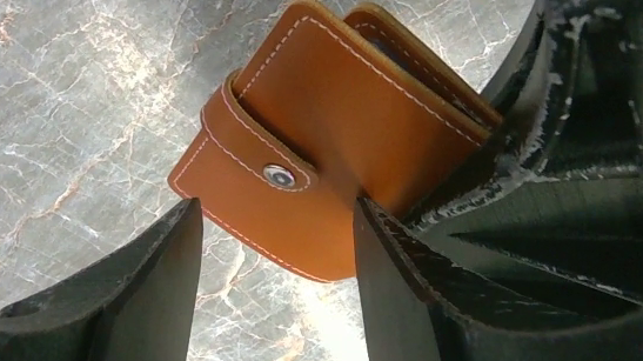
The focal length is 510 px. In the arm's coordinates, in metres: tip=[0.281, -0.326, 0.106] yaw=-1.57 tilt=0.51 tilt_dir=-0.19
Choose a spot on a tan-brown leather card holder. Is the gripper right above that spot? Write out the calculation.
Tan-brown leather card holder: at (347, 119)
Where the gripper would land: (274, 195)
Gap right in the picture ≈ 0.016 m
Gap up in the picture ≈ 0.032 m
Picture right, in the arm's axes = (cos(yaw), sin(yaw)) = (cos(-1.57), sin(-1.57)) = (0.001, -1.000)
Picture up, in the arm's axes = (-sin(yaw), cos(yaw)) = (1.000, 0.001)
Move = gap right × picture right + gap up × picture up = 0.016 × (0.001, -1.000) + 0.032 × (1.000, 0.001) = (0.032, -0.016) m
Goal = tip + move = (0.281, -0.326) + (0.032, -0.016) = (0.313, -0.342) m
Distance to move = √(0.032² + (-0.016)²) = 0.036 m
Lined up (within 0.02 m)? 0.036 ≥ 0.02, so no
